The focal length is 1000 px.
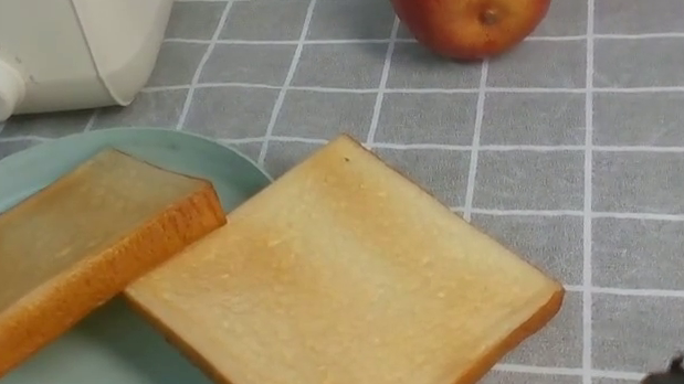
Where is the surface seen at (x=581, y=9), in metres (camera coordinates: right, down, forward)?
(0.120, -0.092, 0.509)

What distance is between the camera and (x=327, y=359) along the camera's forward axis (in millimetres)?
340

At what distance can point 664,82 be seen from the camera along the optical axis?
462 millimetres

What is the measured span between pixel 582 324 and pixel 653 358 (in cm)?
2.8

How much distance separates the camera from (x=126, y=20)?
45.7 cm

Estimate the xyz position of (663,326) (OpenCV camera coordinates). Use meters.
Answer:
(0.116, 0.049, 0.368)

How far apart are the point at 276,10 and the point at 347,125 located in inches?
4.28

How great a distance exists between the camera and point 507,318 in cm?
35.6

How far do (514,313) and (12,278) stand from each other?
0.181 meters

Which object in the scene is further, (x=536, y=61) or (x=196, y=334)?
(x=536, y=61)

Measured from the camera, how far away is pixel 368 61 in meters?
0.505

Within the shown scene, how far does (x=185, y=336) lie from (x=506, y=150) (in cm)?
17.6

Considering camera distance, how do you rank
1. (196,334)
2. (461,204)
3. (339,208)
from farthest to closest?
1. (461,204)
2. (339,208)
3. (196,334)

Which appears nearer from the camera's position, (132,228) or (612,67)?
(132,228)

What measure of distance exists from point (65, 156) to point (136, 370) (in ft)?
0.430

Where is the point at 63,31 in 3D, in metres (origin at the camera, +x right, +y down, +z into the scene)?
(-0.124, -0.071, 0.442)

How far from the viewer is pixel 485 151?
1.465ft

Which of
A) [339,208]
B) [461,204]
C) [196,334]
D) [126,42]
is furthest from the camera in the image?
[126,42]

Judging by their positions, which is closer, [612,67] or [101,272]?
[101,272]

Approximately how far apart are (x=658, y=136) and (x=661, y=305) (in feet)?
0.303

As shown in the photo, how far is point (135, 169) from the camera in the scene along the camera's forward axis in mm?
414

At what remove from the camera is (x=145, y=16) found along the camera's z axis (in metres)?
0.474

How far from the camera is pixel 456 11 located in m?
0.454
